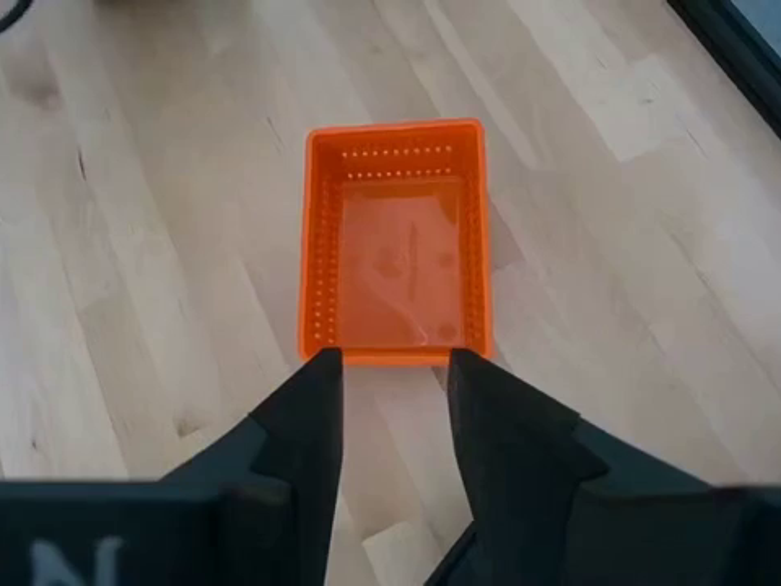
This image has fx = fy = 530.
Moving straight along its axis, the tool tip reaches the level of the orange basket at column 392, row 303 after 24.1 centimeters.
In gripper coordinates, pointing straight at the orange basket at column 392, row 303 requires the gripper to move down.
